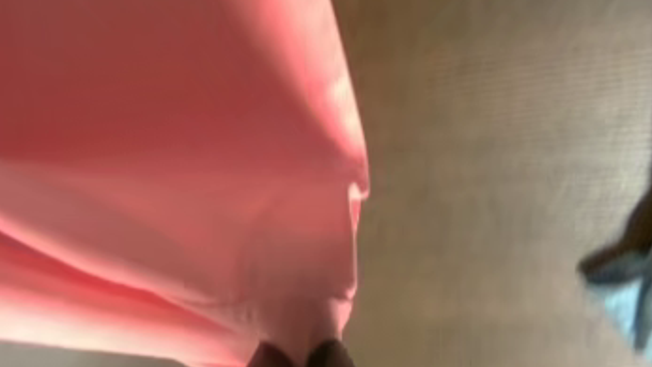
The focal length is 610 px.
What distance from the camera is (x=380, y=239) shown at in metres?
0.25

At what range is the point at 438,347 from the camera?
278 millimetres

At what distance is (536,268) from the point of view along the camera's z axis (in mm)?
248

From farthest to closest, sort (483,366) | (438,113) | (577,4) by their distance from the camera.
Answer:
(483,366) > (438,113) > (577,4)

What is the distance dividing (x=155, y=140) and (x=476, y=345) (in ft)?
0.53

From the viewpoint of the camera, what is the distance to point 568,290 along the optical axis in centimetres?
25.1

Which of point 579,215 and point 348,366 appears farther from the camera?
point 579,215

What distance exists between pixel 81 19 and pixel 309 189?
0.11 metres

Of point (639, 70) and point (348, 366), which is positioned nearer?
point (348, 366)

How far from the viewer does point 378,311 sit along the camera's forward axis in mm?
273

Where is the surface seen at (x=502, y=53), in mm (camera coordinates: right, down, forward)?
(60, -44, 206)

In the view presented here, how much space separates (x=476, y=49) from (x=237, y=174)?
100mm

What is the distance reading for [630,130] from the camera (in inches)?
8.41

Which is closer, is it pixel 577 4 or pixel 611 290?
pixel 577 4

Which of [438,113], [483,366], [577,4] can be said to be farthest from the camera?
[483,366]

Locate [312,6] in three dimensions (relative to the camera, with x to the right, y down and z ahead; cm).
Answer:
(-0.5, -6.0, 20.5)

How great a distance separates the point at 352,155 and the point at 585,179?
0.09 metres

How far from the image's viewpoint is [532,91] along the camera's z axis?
0.21 m

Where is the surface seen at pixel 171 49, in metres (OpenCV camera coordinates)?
(-0.057, -0.049, 0.220)

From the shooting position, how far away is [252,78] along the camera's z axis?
221 mm

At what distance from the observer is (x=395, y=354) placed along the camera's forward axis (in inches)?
11.21

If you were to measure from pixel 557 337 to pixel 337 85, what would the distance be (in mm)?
144
